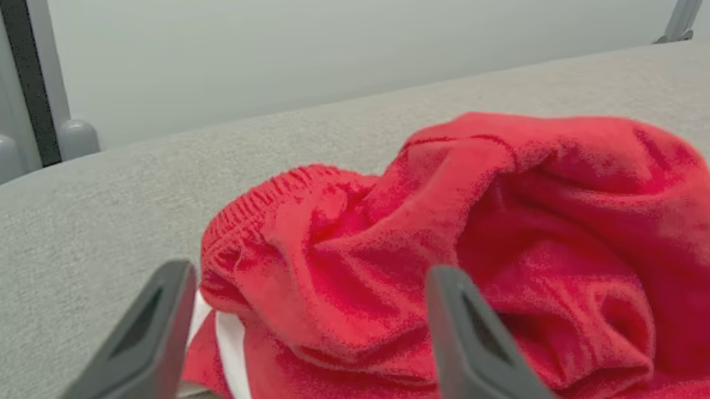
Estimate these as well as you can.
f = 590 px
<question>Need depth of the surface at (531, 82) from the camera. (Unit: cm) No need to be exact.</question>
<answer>About 49 cm</answer>
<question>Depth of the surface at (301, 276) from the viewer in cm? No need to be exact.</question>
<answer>About 16 cm</answer>
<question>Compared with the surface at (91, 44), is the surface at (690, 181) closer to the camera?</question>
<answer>Yes</answer>
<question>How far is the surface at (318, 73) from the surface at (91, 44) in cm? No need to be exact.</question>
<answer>About 28 cm</answer>
